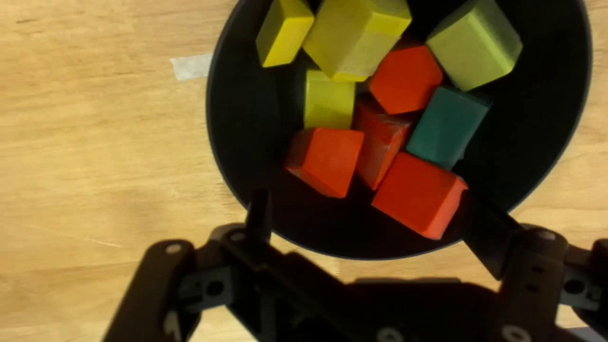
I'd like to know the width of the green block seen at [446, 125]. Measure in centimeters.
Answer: approximately 3 centimeters
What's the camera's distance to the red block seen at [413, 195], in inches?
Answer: approximately 8 inches
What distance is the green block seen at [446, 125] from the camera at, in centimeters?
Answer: approximately 19 centimeters
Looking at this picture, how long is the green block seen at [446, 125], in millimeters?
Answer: approximately 41 millimeters
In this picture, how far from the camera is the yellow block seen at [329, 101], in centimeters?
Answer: approximately 20 centimeters
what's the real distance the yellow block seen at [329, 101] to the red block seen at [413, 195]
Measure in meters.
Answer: approximately 0.07 meters
